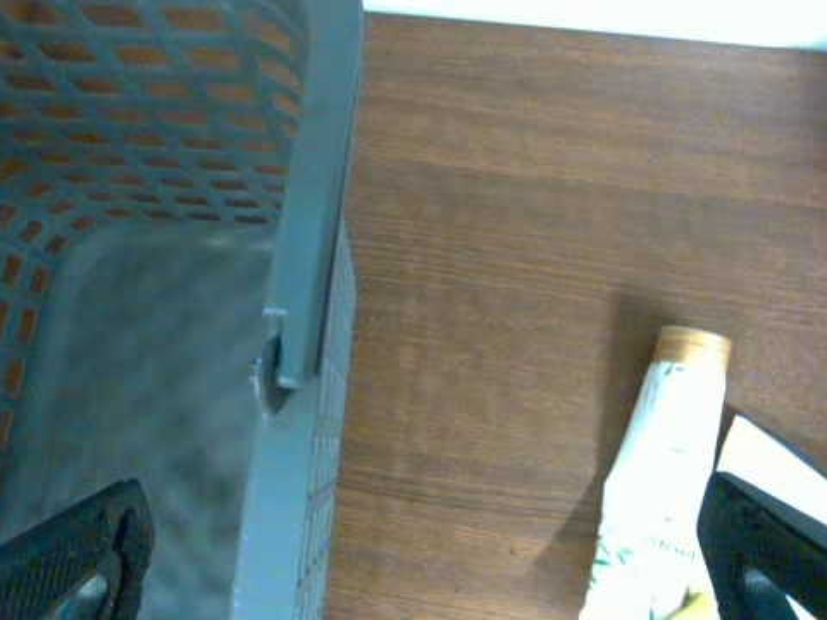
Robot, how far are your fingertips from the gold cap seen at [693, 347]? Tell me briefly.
The fingertips are 13.5 in from the gold cap seen at [693, 347].
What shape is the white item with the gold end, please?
A long, narrow tube
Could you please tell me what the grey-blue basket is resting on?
A brown wooden surface
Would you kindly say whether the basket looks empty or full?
It looks empty
